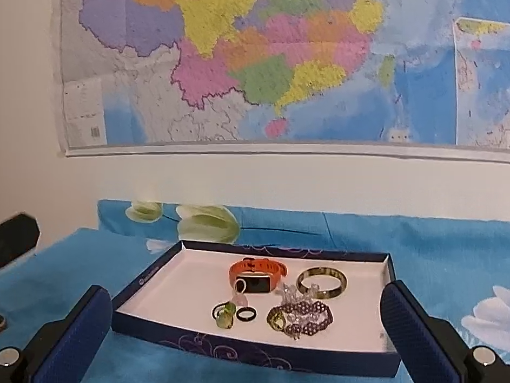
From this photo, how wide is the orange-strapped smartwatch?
0.071 m.

